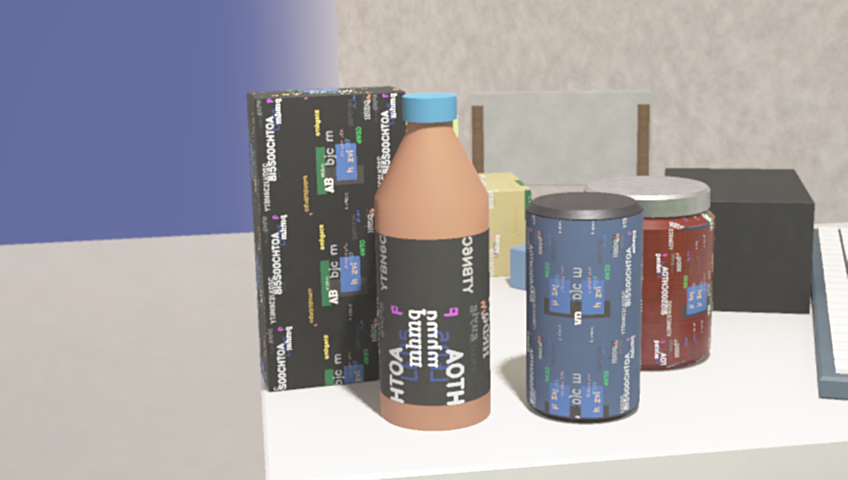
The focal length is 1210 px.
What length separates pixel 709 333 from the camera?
30.75 inches

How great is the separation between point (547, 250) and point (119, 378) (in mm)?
3006

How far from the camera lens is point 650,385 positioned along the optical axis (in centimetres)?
74.0

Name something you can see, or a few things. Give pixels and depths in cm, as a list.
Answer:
- can (583, 305): 66.2 cm
- bottle (433, 276): 65.4 cm

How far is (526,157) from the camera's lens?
2.814 metres

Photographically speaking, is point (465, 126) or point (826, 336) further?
point (465, 126)

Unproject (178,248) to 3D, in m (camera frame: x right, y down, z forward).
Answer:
(-1.050, 0.036, 5.171)

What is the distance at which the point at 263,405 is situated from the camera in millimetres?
724

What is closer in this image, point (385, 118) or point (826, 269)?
point (385, 118)

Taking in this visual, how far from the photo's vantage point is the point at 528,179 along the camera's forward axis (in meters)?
2.825

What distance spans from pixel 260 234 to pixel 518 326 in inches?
9.09

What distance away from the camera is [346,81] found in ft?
20.090

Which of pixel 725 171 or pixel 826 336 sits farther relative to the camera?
pixel 725 171

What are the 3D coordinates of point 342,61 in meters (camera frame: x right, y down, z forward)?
(-0.413, -0.904, 6.126)

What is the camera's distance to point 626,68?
460.1 cm

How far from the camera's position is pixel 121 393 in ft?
11.030

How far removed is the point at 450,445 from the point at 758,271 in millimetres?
338

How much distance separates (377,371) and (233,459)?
221.1 cm
